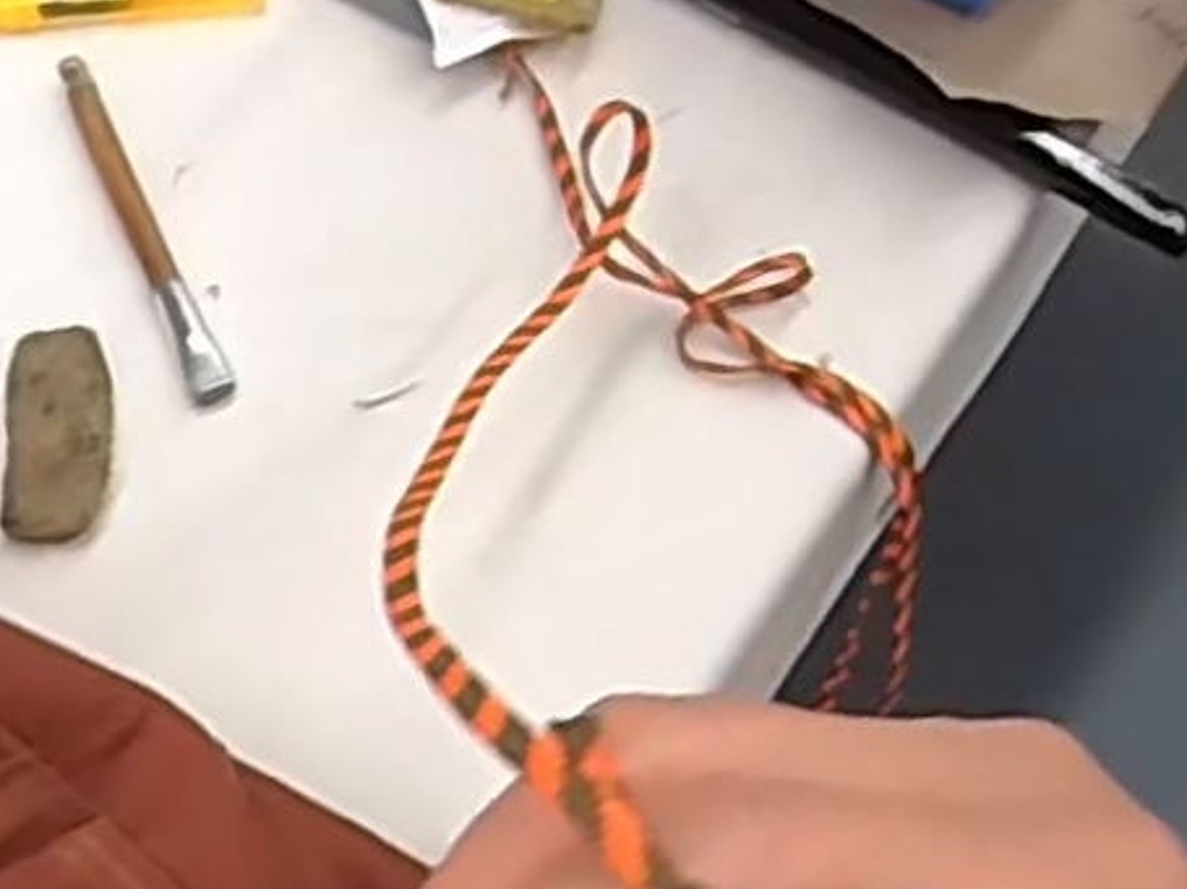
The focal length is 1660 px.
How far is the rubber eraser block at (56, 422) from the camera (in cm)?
37.5
